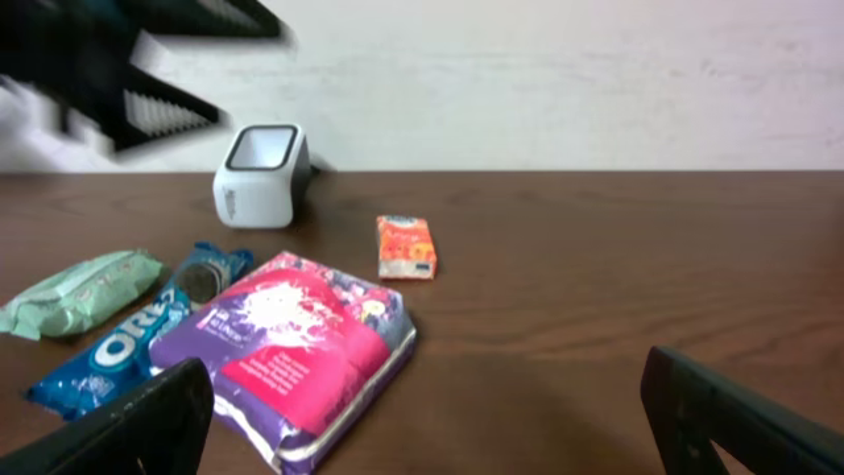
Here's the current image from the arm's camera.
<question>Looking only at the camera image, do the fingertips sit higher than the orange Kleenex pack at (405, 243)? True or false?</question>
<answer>False.</answer>
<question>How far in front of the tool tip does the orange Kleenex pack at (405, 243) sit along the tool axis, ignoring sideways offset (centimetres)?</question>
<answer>27.7 cm forward.</answer>
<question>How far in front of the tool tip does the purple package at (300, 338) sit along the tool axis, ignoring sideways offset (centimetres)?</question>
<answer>13.5 cm forward.</answer>
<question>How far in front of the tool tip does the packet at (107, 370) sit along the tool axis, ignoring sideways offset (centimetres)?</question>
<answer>14.1 cm forward.</answer>
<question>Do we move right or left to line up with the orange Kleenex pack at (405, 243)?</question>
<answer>From what I can see, left.</answer>
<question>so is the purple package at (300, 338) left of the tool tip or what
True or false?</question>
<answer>true</answer>
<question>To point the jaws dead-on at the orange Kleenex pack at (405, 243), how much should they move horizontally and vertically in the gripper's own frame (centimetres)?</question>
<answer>You'd move 1.3 cm left and 9.6 cm down.</answer>
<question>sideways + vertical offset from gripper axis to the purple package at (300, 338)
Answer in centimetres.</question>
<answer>Shift 7.1 cm left and 9.1 cm down.</answer>
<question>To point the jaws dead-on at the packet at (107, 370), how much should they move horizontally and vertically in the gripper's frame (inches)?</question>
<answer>Go 8.0 in left and 4.8 in down.</answer>
